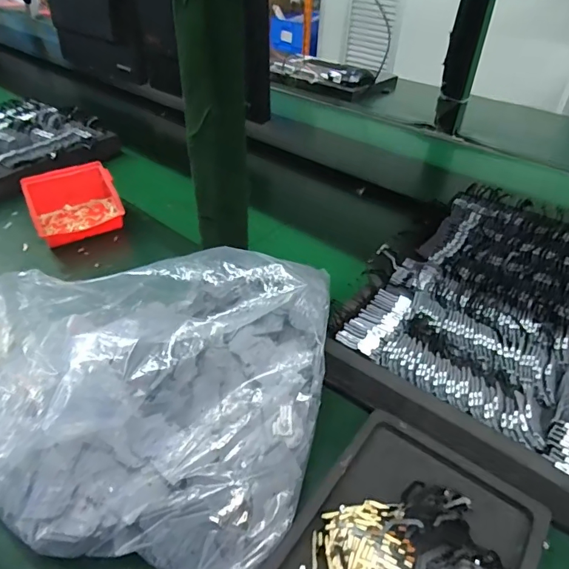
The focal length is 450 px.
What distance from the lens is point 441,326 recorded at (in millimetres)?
473

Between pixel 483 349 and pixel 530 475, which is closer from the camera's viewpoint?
pixel 530 475

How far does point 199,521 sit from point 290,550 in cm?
7.5

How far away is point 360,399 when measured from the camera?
0.44 metres

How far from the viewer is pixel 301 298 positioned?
0.41 m

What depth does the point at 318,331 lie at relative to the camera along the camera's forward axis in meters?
0.40

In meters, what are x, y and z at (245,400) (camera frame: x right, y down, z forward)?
(-0.031, 0.093, 0.358)

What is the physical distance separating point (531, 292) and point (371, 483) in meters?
0.30

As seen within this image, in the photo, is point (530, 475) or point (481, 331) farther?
point (481, 331)

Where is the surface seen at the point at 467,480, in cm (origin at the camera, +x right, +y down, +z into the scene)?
(15.5, 16.6, 38.5)

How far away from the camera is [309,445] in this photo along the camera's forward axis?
1.197 feet

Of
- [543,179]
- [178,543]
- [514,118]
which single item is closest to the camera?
[178,543]

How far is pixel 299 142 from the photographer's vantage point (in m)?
1.09

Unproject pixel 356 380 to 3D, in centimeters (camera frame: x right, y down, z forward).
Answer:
(6.9, 9.3, 43.5)

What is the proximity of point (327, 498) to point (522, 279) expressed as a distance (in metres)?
0.35

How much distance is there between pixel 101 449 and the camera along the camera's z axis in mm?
359

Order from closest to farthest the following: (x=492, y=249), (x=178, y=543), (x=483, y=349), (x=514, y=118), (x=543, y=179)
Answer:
(x=178, y=543), (x=483, y=349), (x=492, y=249), (x=543, y=179), (x=514, y=118)

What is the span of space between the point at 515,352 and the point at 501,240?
198 mm

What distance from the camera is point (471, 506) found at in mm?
368

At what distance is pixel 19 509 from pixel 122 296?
210mm

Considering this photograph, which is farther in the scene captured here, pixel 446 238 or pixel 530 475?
pixel 446 238

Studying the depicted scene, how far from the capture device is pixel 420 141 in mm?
1050

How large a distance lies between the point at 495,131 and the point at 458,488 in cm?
194.7
